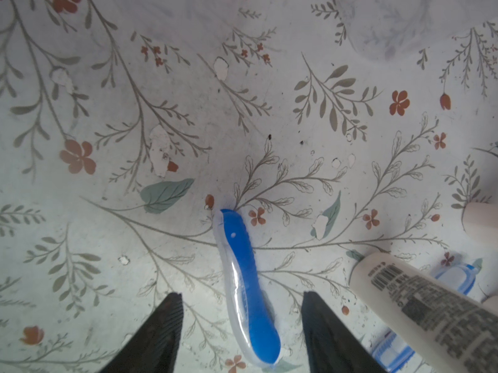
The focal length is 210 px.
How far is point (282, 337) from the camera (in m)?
0.150
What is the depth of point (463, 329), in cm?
9.0
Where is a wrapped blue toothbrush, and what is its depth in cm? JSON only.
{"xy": [247, 280], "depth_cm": 13.1}
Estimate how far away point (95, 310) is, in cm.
12.8
